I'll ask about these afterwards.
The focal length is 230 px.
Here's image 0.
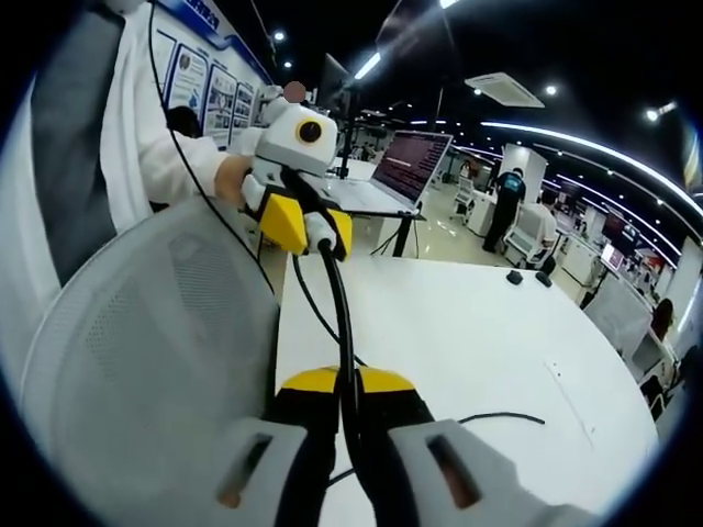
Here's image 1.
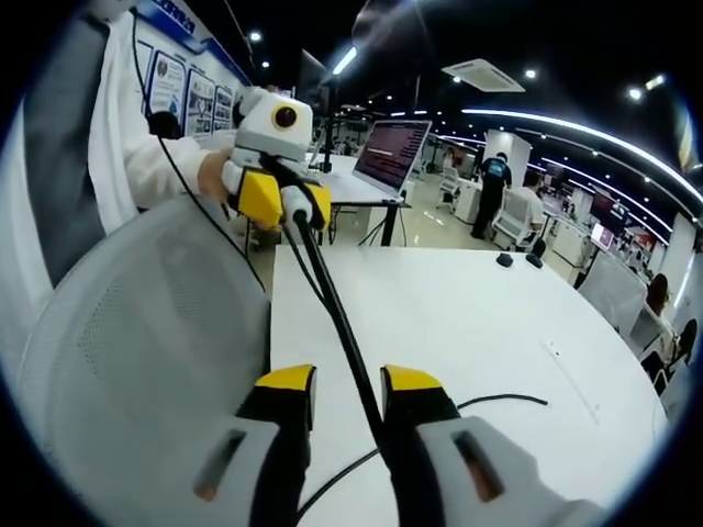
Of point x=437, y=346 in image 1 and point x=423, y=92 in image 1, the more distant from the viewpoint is point x=423, y=92 in image 1.
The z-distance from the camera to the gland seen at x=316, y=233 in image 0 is 138 mm.
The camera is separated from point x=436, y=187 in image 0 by 5273 mm.
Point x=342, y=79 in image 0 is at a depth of 1182 mm.
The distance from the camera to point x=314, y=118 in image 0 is 179 mm.
